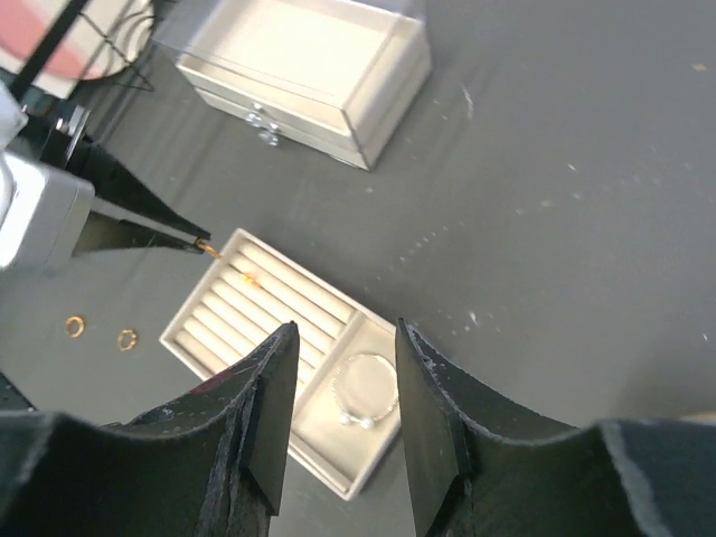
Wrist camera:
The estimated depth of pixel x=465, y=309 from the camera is 15 inches.
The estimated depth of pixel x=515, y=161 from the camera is 16 inches.
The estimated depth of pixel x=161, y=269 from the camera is 19 inches.
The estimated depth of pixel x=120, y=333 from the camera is 18 inches.
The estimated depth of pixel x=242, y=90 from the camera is 17 inches.
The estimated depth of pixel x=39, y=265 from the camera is 7 inches.
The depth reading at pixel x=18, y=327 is 20 inches.
